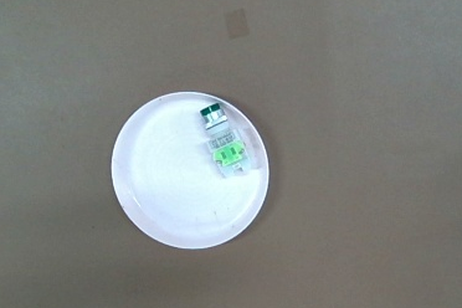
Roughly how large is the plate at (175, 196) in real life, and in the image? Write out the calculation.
Physical size ≈ 18.6 cm
Edge pixels: (112, 170), (268, 170)
Apparent size = 268 − 112 = 156 px
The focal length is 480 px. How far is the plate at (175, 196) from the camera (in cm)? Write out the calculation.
Distance = focal length × physical size / apparent size = 480 × 18.6 / 156 = 57.2 cm
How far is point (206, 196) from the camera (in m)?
0.580
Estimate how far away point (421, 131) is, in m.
0.555
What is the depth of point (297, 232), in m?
0.584
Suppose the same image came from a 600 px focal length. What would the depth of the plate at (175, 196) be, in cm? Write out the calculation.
Distance = focal length × physical size / apparent size = 600 × 18.6 / 156 = 71.5 cm
